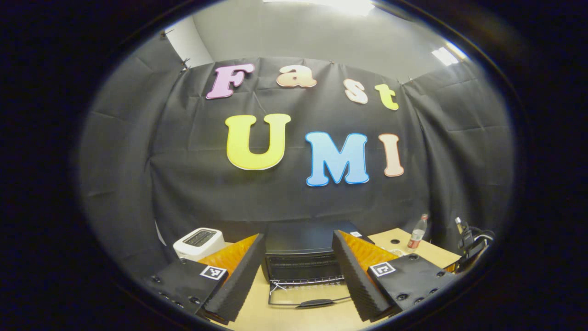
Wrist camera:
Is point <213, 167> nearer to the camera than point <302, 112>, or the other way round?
point <213, 167>
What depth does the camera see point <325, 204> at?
approx. 0.734 m
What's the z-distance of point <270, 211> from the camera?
approx. 0.695 m
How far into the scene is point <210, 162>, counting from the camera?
approx. 0.664 m
